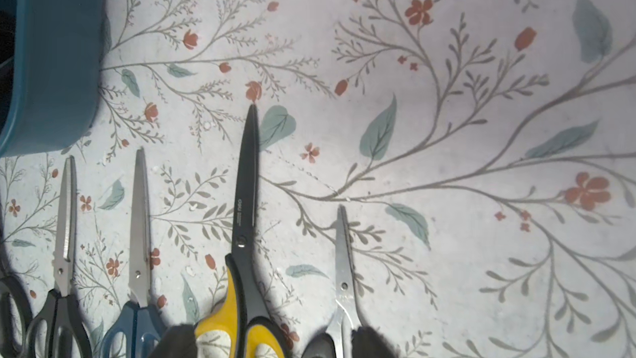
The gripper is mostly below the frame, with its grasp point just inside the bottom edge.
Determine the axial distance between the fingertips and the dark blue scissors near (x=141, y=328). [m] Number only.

0.092

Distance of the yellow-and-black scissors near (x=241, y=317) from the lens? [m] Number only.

0.199

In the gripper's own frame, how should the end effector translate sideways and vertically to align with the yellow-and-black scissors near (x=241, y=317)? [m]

0.018 left; 0.081 down

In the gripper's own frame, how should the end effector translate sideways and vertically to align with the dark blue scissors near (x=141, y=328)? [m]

0.088 left; 0.112 down

